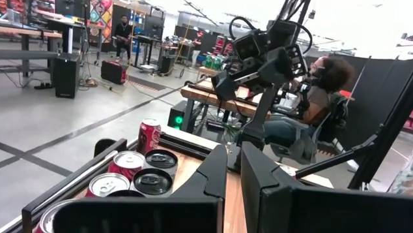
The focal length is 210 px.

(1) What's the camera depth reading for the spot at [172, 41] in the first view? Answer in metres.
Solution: approximately 5.33 m
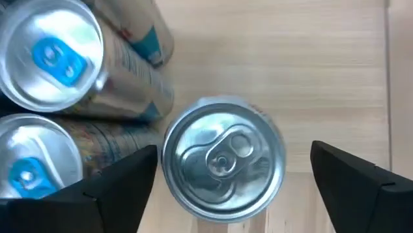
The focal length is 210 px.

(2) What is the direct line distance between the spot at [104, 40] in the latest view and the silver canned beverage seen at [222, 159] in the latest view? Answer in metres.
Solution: approximately 0.07 m
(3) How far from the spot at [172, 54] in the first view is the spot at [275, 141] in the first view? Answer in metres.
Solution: approximately 4.32 m
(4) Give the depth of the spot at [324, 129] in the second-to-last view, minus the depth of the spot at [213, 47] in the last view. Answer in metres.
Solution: 1.86 m
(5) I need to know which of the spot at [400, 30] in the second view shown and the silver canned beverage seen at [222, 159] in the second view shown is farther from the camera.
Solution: the spot at [400, 30] in the second view shown
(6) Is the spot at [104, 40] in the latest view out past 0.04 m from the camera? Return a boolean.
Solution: true
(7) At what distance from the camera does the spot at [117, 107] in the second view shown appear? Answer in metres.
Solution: approximately 0.12 m
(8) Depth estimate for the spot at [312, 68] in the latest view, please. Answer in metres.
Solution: approximately 0.22 m
